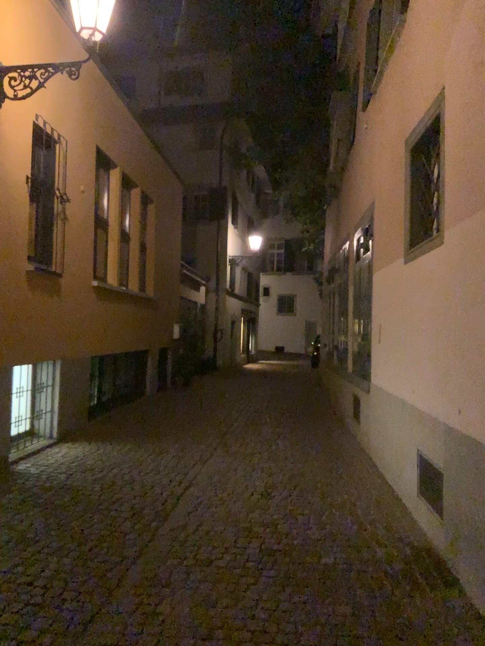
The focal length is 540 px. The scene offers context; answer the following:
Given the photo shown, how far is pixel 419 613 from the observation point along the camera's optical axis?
9.39ft

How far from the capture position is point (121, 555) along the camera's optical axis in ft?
11.7

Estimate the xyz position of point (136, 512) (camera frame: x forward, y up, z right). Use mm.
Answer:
(4336, -1575, -843)

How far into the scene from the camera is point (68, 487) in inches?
189

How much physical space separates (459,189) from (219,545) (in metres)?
2.86

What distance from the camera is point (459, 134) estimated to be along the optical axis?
343cm

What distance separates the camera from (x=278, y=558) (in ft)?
11.6

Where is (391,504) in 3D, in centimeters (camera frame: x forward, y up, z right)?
(458, -160, 127)

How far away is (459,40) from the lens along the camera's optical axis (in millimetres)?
3396

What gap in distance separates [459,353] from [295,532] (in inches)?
70.7

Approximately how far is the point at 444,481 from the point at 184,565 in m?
1.77

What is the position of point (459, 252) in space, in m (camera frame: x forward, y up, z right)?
(3.32, 0.39, 1.34)

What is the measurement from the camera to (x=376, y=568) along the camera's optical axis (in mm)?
3391

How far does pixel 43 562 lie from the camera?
3389 mm

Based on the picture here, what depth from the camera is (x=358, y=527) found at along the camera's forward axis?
4066 millimetres
